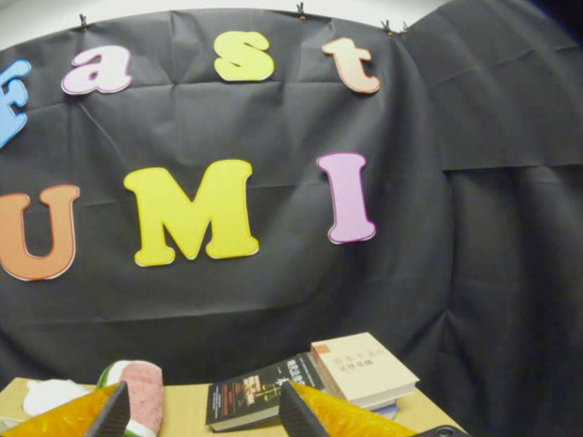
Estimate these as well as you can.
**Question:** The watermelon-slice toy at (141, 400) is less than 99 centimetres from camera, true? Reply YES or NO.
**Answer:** YES

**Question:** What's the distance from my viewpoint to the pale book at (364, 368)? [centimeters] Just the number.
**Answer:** 57.1

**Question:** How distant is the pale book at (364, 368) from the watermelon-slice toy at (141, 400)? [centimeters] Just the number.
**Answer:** 47.7

